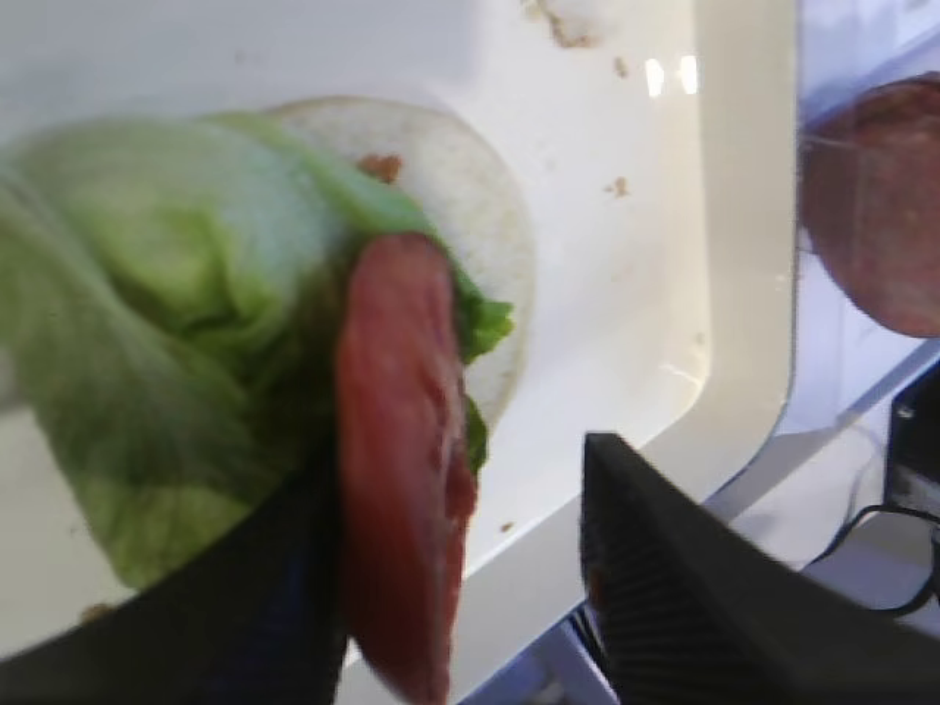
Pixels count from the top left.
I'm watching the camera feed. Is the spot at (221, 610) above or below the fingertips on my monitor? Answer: In the photo, the spot at (221, 610) is below the fingertips.
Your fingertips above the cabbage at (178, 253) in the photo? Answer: No.
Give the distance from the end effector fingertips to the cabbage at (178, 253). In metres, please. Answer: It measures 0.06 m.
